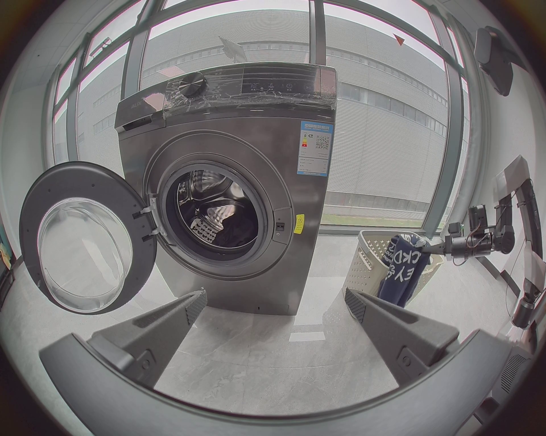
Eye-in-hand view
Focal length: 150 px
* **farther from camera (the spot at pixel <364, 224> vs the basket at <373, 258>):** spot at pixel <364, 224>
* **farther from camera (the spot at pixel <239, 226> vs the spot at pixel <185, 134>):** spot at pixel <239, 226>
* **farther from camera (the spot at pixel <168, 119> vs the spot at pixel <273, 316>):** spot at pixel <273, 316>
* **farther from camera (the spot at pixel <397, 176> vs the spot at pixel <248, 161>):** spot at pixel <397, 176>
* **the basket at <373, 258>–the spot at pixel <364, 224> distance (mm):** 938
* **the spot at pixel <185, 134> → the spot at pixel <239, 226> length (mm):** 362
